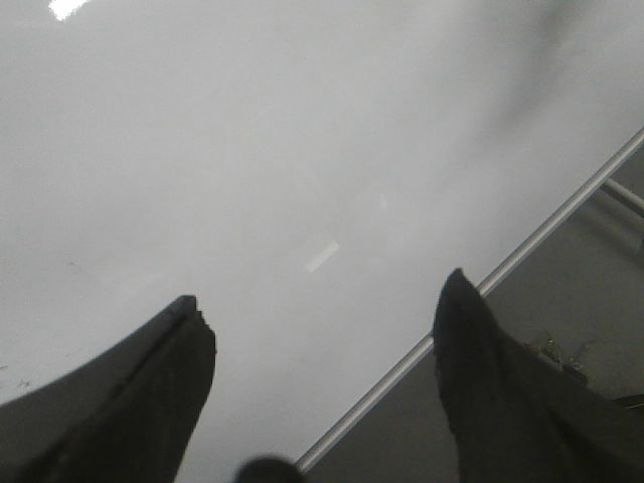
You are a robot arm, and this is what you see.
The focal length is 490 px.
Can you tell how far the point at [225, 123] is from the camera? No need to be exact. Say it as you would aloud.
=> Thirty-one centimetres.
is the point at [125, 295] nearer to camera compared to the point at [484, 377]
=> Nope.
Depth to the point at [470, 378], please. No need to be exact. Say it as you would aloud.
=> Ten centimetres.
Please compare the point at [333, 336] and the point at [48, 287] and say which is nearer to the camera.
=> The point at [48, 287].
So how far away from us is the point at [484, 373] in this picture? No need to be exact. Say it as you would aloud.
=> Nine centimetres.
How much is the distance from the point at [484, 377] to the point at [333, 336]? No need to be exact. Say it as you would aloud.
=> Thirty-one centimetres.
